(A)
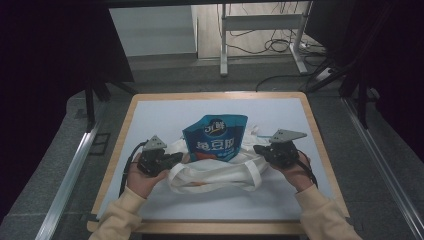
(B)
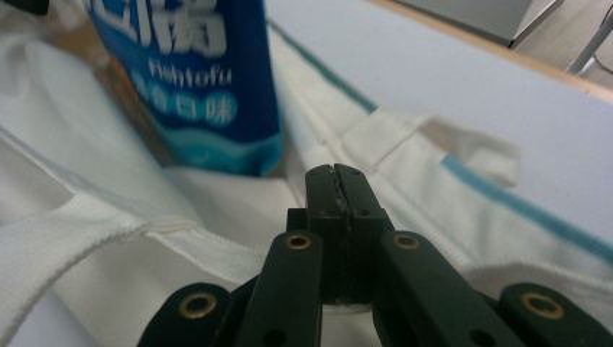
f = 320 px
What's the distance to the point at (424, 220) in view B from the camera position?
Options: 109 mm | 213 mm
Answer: 213 mm
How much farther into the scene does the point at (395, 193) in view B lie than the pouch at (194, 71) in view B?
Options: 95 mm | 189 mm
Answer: 95 mm
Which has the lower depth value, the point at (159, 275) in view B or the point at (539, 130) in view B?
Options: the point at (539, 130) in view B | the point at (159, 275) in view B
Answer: the point at (159, 275) in view B
